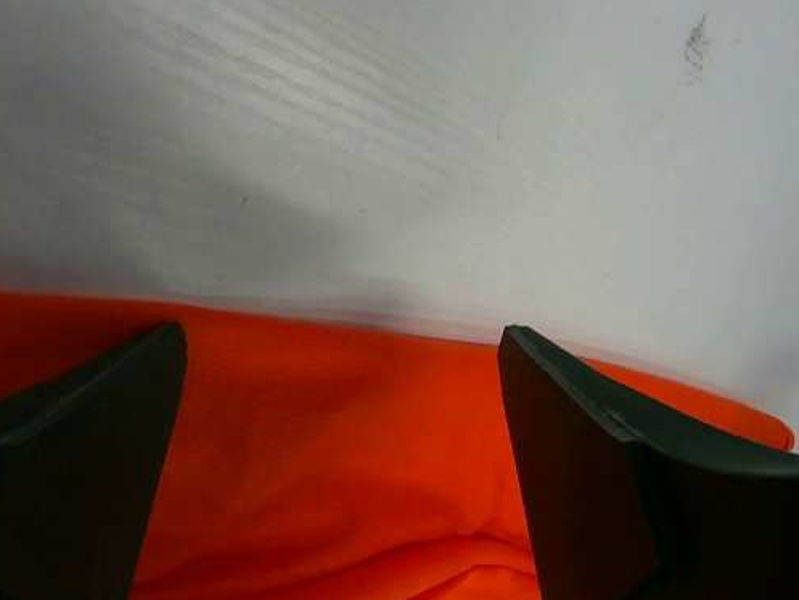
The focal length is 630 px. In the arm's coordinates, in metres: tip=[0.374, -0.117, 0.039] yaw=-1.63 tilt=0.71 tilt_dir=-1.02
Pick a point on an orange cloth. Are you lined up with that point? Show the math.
Orange cloth: pixel (341, 504)
Spot straight below the gripper: (294, 299)
Error right in the picture: about 0.007 m
Error up in the picture: about -0.074 m
Picture right, in the arm's axes = (cos(yaw), sin(yaw)) = (cos(-1.63), sin(-1.63)) = (-0.059, -0.998)
Picture up, in the arm's axes = (-sin(yaw), cos(yaw)) = (0.998, -0.059)
Move = error right * picture right + error up * picture up = 0.007 * (-0.059, -0.998) + (-0.074) * (0.998, -0.059) = (-0.074, -0.003) m
Target = tip + move = (0.374, -0.117) + (-0.074, -0.003) = (0.300, -0.120) m
Distance to move = sqrt((-0.074)^2 + (-0.003)^2) = 0.074 m
Lined up (within 0.02 m)? 0.074 >= 0.02, so no
